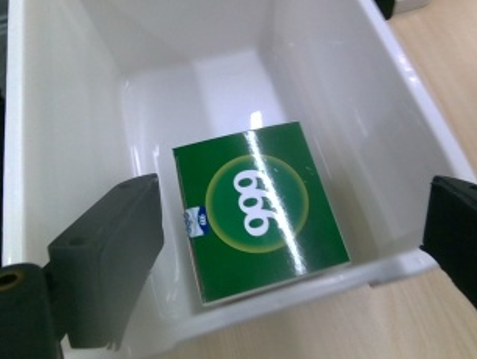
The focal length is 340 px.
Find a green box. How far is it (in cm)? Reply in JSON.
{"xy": [264, 236], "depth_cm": 17.0}
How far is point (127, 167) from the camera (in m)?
0.260
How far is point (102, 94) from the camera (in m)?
0.251
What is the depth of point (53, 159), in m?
0.161
